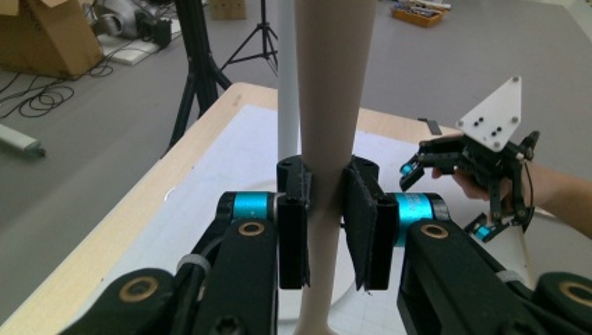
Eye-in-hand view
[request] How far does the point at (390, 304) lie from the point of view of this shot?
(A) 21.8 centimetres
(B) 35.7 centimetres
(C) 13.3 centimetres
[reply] B
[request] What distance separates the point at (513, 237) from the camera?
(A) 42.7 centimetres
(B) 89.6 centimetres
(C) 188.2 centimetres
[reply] A
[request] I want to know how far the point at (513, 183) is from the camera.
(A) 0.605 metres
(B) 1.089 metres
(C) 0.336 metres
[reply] C
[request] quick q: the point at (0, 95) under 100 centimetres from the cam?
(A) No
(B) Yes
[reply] A
